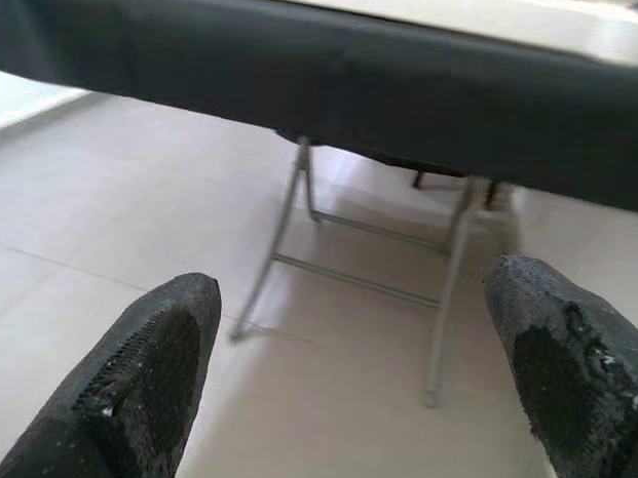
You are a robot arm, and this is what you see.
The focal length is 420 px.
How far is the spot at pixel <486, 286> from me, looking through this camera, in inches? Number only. 4
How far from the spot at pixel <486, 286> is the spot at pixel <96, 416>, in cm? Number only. 8
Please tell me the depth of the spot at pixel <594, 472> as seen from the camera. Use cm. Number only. 6
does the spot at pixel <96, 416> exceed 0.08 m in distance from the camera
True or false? False.
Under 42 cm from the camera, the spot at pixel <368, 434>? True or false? False.
